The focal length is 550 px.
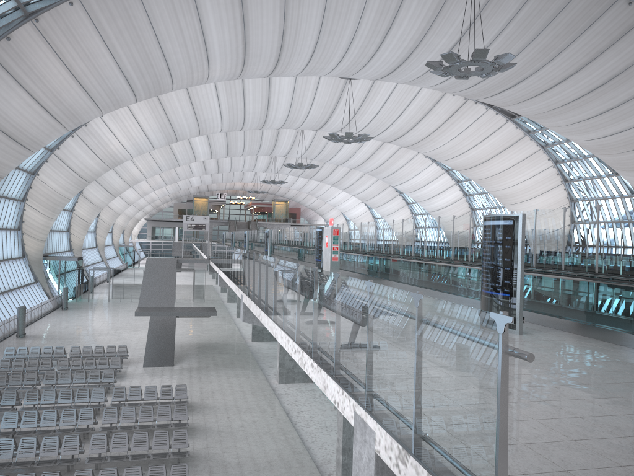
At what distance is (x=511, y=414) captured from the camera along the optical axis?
452 cm

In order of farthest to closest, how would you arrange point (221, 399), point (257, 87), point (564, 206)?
point (564, 206) > point (257, 87) > point (221, 399)

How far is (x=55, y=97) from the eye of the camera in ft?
87.1

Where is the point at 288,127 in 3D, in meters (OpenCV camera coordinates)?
(-2.73, -10.48, 52.07)

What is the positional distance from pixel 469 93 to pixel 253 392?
2540 cm

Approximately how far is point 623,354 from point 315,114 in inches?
1705

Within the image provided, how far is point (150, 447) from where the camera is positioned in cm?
1559

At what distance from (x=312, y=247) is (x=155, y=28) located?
1442 centimetres

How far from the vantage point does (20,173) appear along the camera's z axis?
129 feet

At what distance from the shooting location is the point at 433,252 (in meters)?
17.5

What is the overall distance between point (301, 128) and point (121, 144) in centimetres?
1687

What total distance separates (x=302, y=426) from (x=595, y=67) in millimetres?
26508

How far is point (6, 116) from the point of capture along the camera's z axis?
84.6 ft

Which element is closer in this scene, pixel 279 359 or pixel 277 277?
pixel 277 277

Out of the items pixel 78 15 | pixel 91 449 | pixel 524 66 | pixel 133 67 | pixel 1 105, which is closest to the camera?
pixel 91 449

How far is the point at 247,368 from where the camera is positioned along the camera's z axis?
87.4 feet

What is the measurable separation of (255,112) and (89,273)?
2109cm

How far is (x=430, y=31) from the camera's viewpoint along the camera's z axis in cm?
2953

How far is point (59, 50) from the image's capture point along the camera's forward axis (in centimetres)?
2449

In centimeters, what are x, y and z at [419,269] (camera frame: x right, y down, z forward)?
(277, 84, 1484)

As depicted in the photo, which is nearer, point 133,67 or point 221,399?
point 221,399

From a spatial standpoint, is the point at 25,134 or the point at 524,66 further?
the point at 524,66

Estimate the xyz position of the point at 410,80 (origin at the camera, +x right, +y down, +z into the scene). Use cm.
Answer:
(618, -1040, 3639)
